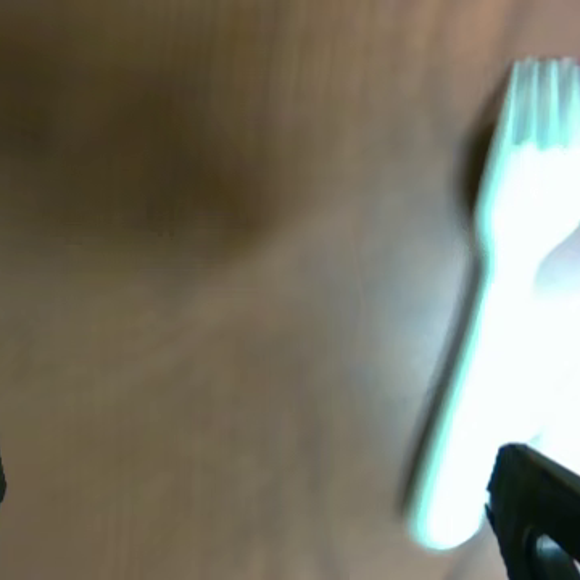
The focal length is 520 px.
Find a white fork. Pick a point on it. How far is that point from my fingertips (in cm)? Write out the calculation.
Where the fingertips would meet: pixel (240, 479), depth ≈ 9.5 cm
White fork: pixel (538, 174), depth ≈ 13.9 cm
Ahead = object depth - fingertip depth = 13.9 - 9.5 = 4.4 cm
Right of the fingertips ≈ 7.9 cm
Down from the fingertips ≈ -6.5 cm
Distance = √(ahead² + right² + down²) = √(4.4² + 7.9² + (-6.5)²) = 11.1 cm
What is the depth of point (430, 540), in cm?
18.4
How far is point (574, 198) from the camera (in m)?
0.139
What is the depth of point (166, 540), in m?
0.203
